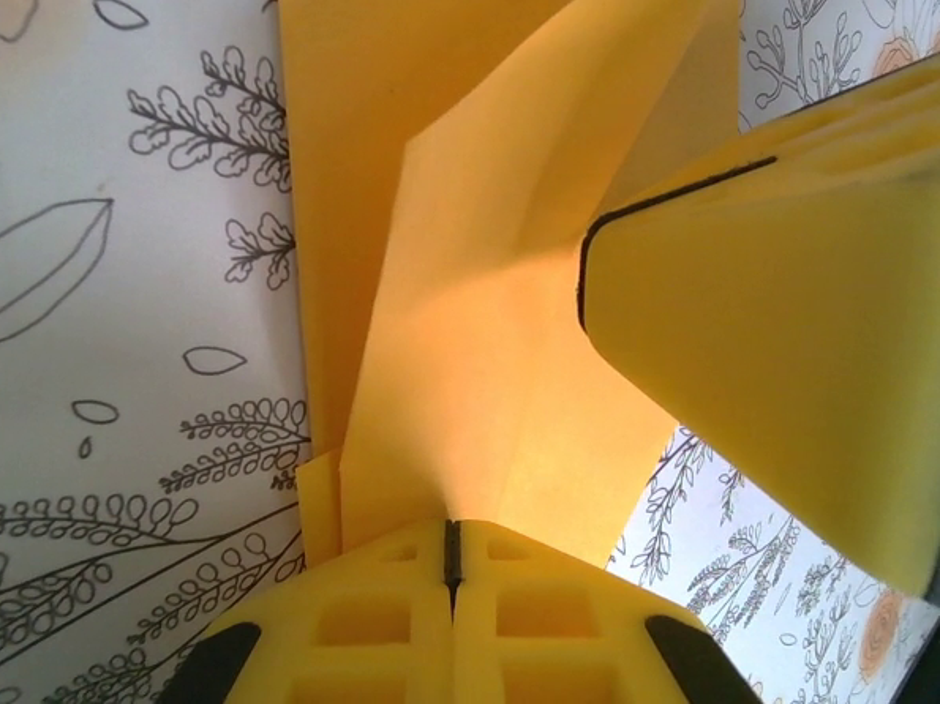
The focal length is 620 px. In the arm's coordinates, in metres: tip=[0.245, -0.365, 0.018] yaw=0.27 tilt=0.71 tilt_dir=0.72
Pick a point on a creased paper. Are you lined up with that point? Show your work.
Creased paper: at (466, 311)
Going straight down, the gripper lands at: (439, 543)
Gap right in the image ≈ 0.005 m
Gap up in the image ≈ 0.036 m
Image right, in the arm's axes = (cos(yaw), sin(yaw)) = (cos(0.27), sin(0.27)) = (0.964, 0.267)
Image up, in the arm's axes = (-sin(yaw), cos(yaw)) = (-0.267, 0.964)
Move = gap right * image right + gap up * image up = 0.005 * (0.964, 0.267) + 0.036 * (-0.267, 0.964) = (-0.005, 0.036) m
Target = tip + move = (0.245, -0.365) + (-0.005, 0.036) = (0.240, -0.329) m
Distance to move = sqrt((-0.005)^2 + 0.036^2) = 0.036 m
Lined up (within 0.02 m)? 0.036 >= 0.02, so no
